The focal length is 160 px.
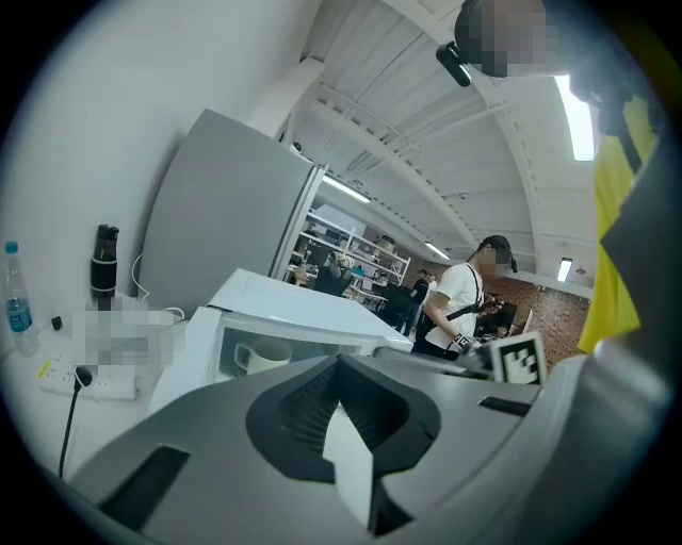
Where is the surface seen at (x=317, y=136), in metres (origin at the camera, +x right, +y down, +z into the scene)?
(-0.406, -2.153, 2.077)

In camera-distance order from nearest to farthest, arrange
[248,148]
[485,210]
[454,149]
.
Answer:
[248,148]
[454,149]
[485,210]

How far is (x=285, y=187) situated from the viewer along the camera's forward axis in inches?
22.08

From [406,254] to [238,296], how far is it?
453.6 cm

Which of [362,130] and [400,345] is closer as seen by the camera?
[400,345]

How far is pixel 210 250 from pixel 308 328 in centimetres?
52.0

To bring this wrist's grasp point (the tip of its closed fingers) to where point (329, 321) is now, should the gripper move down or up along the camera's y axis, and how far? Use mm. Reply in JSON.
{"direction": "down", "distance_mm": 43}

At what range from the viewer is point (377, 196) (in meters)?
3.351

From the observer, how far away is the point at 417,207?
3036 mm

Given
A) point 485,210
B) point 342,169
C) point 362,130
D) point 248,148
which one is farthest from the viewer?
point 342,169

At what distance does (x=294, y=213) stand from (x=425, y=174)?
241.5 centimetres

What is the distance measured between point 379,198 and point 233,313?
3800 millimetres

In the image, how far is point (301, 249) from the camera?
10.219 ft

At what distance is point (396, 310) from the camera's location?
314.5 centimetres

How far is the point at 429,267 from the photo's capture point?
14.036ft

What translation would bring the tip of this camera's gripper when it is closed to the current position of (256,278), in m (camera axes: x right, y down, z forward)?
(-0.242, -0.039, 0.296)

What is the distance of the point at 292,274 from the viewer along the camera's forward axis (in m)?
2.603

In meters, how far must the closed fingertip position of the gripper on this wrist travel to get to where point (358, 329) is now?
0.225

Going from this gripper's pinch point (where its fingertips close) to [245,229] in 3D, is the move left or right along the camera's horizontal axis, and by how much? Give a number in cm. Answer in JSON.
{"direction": "left", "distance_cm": 36.8}

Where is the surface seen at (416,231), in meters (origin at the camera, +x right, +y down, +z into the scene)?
(1.992, -1.135, 4.094)

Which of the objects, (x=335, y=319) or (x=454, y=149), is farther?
(x=454, y=149)

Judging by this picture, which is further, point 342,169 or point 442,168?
point 342,169

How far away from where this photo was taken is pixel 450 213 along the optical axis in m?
2.537

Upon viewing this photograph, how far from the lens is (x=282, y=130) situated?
1069 millimetres

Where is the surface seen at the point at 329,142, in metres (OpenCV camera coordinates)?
(-0.206, -2.071, 2.126)

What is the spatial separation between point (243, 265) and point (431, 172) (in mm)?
2630

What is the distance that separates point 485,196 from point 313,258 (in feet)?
9.623
